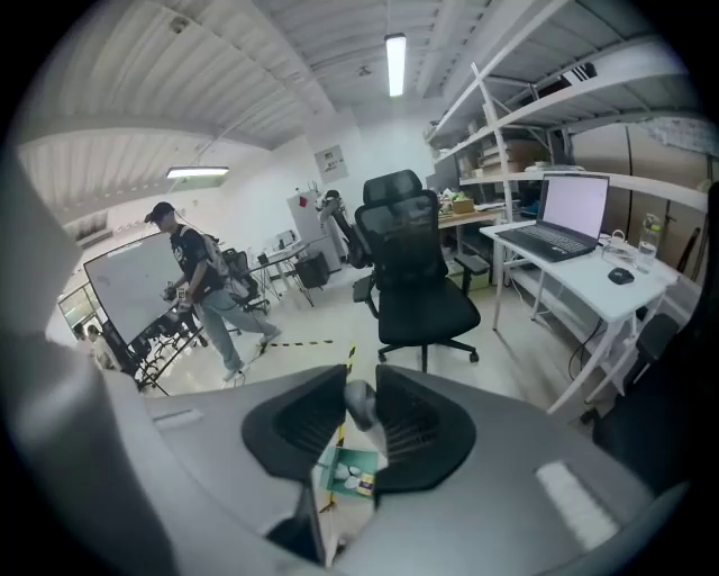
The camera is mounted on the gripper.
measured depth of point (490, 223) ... 1.601 meters
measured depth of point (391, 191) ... 0.931 meters
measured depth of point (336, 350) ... 1.403 meters
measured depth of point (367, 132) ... 2.355 meters
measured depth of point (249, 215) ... 3.254 meters
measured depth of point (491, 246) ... 1.736 meters
